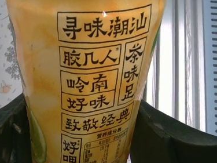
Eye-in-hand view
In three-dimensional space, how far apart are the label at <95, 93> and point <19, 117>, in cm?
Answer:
4.0 centimetres
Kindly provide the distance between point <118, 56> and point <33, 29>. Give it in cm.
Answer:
2.8 centimetres
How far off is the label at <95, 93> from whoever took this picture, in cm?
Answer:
7.6 centimetres
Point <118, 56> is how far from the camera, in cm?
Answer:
7.1 centimetres
